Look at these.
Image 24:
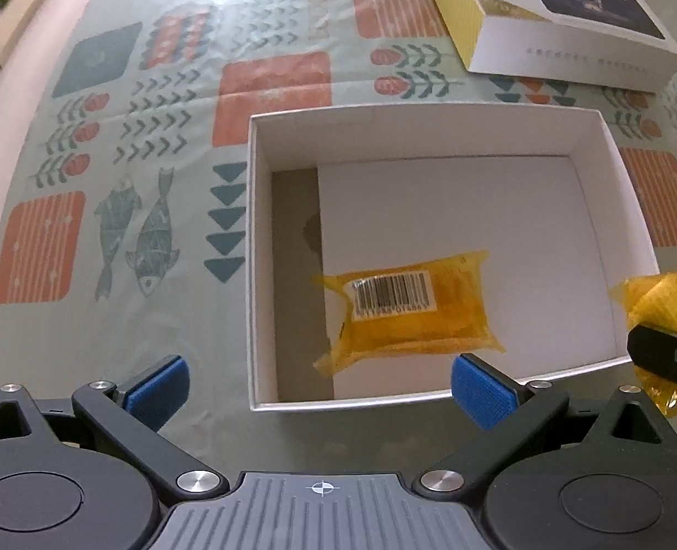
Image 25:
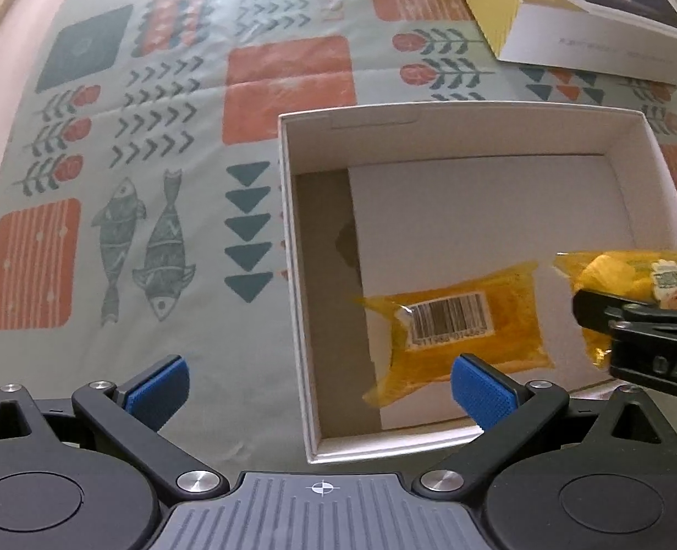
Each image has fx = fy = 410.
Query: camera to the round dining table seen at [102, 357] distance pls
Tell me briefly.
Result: Looks like 0.244 m.
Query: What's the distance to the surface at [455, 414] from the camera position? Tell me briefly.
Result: Estimated at 0.230 m.
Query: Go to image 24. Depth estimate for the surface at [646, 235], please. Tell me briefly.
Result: About 0.209 m.
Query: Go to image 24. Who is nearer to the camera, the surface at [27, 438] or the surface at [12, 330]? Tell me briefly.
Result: the surface at [27, 438]
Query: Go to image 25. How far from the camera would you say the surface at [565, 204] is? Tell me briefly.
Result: 0.260 m or so.
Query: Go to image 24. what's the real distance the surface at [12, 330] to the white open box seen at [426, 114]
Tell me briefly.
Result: I get 0.373 m.
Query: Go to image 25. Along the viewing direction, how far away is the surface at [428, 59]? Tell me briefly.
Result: 0.304 m from the camera.
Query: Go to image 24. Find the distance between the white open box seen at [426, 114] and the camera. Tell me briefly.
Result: About 0.251 m from the camera.
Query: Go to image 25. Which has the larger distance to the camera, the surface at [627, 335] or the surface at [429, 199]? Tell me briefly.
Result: The surface at [429, 199], it's more distant.
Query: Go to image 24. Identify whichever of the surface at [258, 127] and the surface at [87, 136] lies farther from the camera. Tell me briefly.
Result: The surface at [87, 136] is farther.
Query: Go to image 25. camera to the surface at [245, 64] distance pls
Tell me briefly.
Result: About 0.303 m.
